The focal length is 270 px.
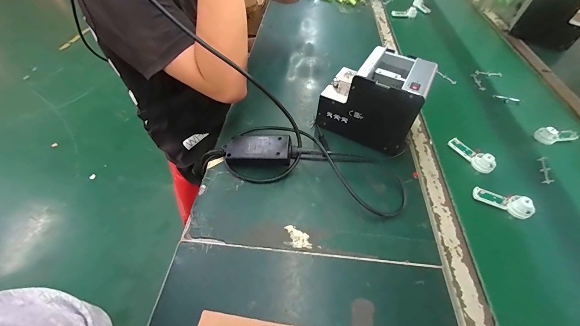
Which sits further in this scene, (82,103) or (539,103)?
(82,103)

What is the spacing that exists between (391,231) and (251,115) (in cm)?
37.5

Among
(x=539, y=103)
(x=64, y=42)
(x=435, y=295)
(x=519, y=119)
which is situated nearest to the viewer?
(x=435, y=295)

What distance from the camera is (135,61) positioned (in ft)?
1.616

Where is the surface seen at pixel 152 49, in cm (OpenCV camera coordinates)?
(-23.9, -19.8, 46.0)

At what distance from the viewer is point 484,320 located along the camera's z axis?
35.7 cm

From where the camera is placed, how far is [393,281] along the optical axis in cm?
38.4

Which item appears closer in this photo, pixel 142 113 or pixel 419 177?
pixel 419 177

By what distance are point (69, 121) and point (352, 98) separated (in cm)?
178.7

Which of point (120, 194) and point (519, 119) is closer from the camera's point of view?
point (519, 119)

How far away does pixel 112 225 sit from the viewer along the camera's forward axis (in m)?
1.228

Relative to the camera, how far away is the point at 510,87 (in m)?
0.766

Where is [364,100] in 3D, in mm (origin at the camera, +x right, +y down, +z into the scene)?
(136, -116, 488)

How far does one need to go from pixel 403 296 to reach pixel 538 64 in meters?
0.875

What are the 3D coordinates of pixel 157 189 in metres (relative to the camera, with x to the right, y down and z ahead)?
(-0.677, 0.138, 1.358)

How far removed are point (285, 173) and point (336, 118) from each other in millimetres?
162

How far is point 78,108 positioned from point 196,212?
1.675 metres

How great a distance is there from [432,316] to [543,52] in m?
1.038

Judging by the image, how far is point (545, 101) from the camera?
2.443ft

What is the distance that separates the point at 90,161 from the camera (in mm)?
1355

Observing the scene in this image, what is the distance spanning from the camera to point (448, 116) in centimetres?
65.0

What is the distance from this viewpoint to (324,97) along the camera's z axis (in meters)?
0.526

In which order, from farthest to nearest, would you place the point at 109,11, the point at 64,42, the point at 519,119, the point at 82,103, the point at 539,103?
the point at 64,42 → the point at 82,103 → the point at 539,103 → the point at 519,119 → the point at 109,11
